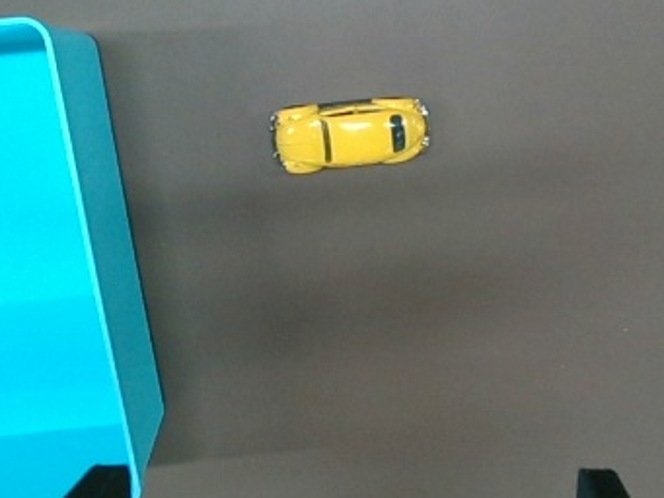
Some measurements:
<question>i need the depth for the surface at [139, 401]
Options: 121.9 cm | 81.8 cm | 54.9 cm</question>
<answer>54.9 cm</answer>
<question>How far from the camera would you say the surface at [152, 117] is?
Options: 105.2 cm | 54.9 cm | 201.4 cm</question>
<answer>54.9 cm</answer>
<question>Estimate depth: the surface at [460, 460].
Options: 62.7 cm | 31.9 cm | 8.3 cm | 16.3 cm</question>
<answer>62.7 cm</answer>
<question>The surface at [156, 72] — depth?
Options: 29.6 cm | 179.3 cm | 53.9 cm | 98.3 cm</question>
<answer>53.9 cm</answer>
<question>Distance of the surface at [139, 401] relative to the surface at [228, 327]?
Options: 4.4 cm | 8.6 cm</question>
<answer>8.6 cm</answer>
